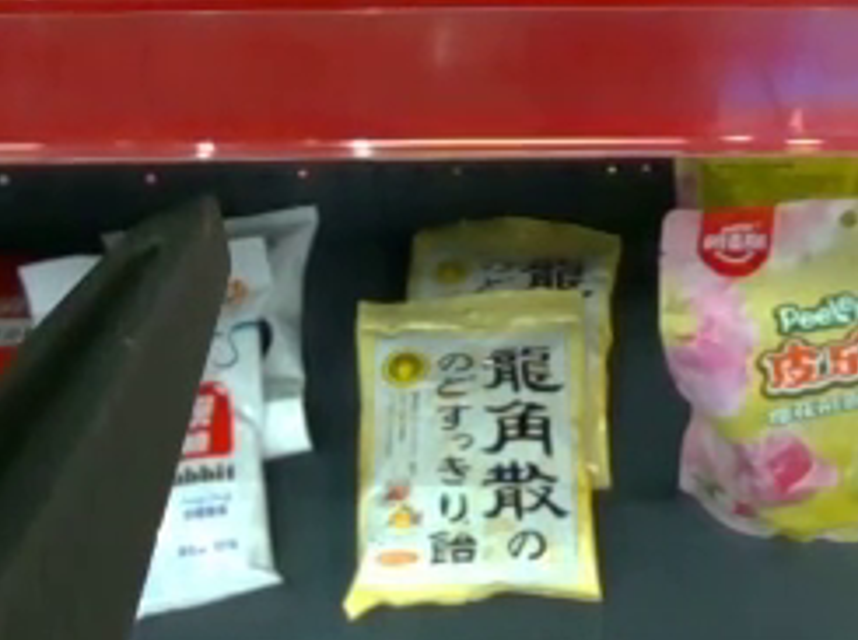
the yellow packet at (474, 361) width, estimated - 0.127 m
